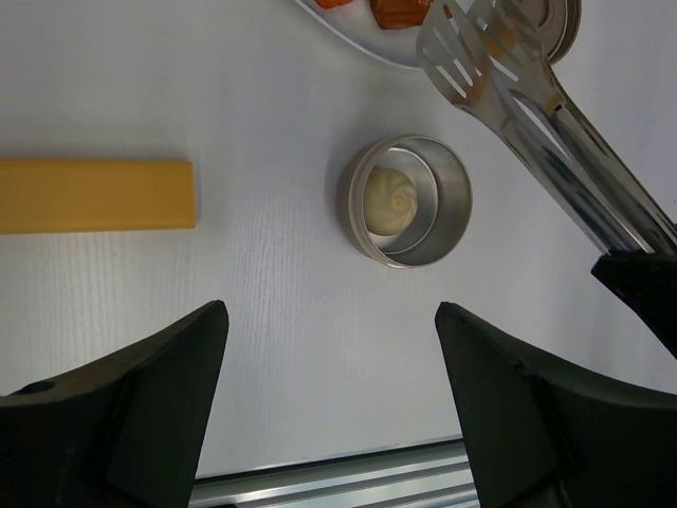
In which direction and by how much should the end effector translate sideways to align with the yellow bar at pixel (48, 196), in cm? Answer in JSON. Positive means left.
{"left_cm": 19.4}

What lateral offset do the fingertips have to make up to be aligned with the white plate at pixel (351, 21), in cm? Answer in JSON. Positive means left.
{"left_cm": -1.0}

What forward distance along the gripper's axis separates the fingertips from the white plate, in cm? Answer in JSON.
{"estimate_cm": 29.1}

